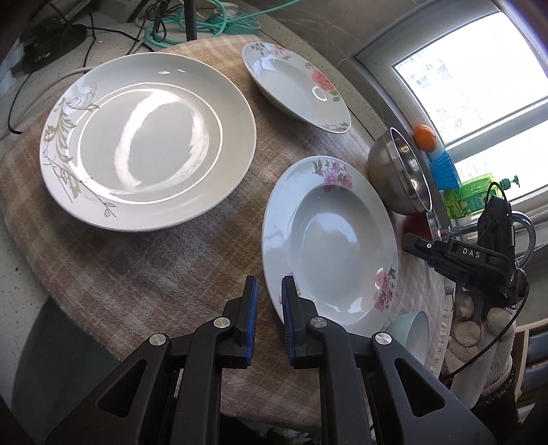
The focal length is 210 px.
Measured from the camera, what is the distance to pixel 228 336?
7.5 centimetres

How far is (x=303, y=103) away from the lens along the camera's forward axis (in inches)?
10.52

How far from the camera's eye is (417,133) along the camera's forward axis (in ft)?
1.295

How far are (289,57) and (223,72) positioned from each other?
0.125m

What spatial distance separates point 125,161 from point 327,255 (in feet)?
0.661

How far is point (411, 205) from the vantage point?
249 mm

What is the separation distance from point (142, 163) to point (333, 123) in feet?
0.776

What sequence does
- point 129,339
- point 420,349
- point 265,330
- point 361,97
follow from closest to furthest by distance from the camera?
1. point 129,339
2. point 265,330
3. point 420,349
4. point 361,97

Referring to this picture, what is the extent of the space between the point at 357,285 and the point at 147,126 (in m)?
0.262

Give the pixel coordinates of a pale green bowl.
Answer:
(411, 332)

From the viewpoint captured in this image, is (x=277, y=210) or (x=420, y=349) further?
(x=420, y=349)

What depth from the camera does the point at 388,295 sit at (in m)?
0.221

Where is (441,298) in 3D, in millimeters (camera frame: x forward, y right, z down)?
(442, 507, 210)

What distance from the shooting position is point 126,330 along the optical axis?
108 mm

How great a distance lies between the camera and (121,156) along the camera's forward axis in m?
0.128

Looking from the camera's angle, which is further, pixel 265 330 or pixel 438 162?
pixel 438 162

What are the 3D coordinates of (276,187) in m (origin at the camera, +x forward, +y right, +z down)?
(0.164, 0.005, -0.031)

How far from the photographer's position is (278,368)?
15.9cm
